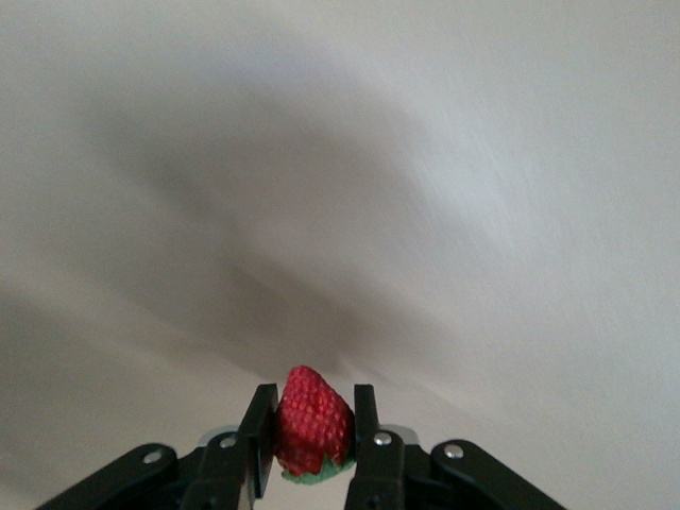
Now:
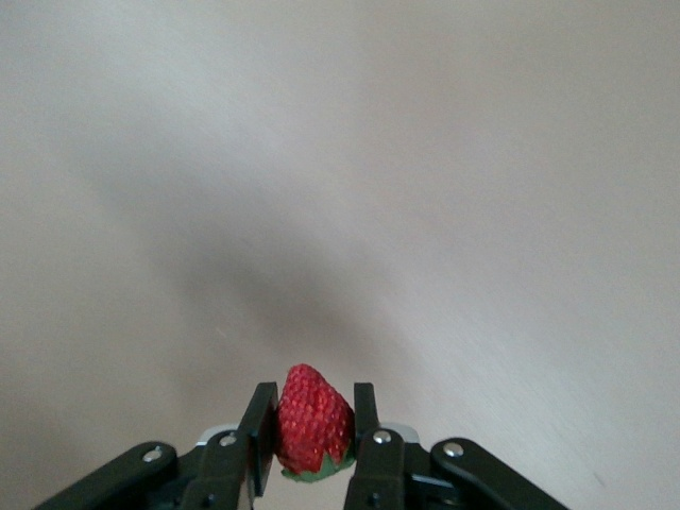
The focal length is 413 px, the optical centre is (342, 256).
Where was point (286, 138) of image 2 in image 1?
out of view
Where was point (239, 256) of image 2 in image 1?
out of view
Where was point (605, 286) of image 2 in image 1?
out of view
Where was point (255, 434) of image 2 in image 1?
on the gripper
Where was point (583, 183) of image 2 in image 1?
out of view
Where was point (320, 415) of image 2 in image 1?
moved
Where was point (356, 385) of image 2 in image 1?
on the gripper
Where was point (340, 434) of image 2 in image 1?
moved
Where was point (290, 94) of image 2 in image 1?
out of view
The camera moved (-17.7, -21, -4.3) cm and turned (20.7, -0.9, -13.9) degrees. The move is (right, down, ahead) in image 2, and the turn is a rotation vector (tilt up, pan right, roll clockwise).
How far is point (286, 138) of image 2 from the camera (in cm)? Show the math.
In image 1: out of view, so can't triangulate
Estimated depth ~ 26.1 cm
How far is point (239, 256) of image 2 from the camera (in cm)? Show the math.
In image 1: out of view, so can't triangulate
Estimated depth ~ 25.4 cm
